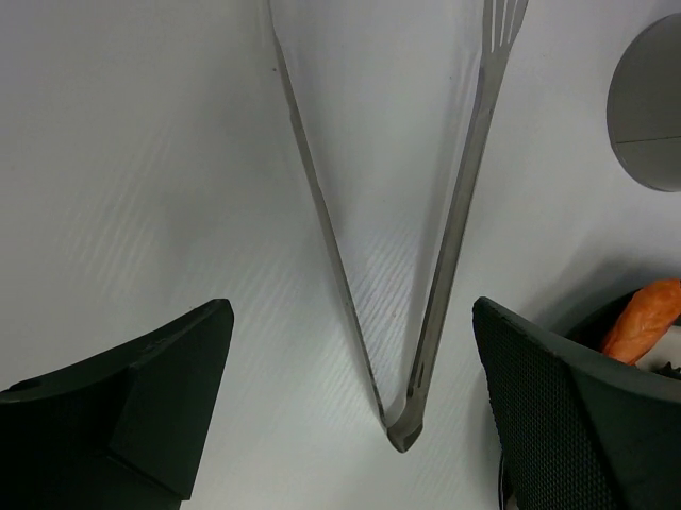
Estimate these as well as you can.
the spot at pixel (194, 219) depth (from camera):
20.9 cm.
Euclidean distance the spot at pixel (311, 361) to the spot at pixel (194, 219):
10.0 cm.
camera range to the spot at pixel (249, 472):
23.9 cm.
